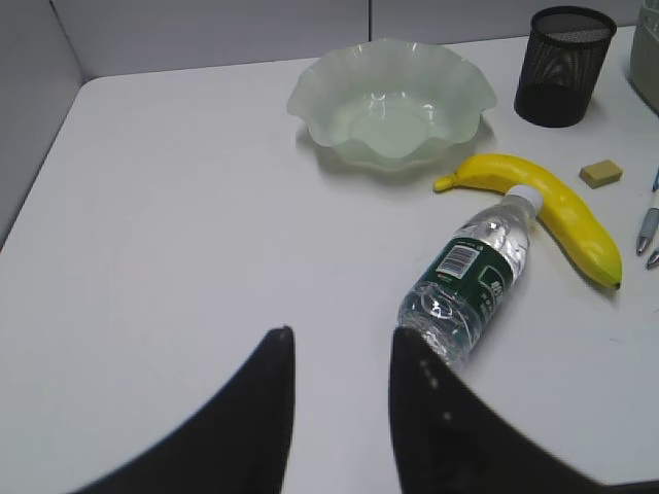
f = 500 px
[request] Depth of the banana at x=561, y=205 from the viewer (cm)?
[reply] 43.9
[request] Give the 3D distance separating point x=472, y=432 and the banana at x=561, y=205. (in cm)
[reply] 40.8
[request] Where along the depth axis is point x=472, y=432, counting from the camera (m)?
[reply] 0.075
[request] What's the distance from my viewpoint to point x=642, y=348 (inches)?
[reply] 14.7
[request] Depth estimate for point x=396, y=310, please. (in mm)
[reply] 408
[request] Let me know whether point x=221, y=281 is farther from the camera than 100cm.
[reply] no
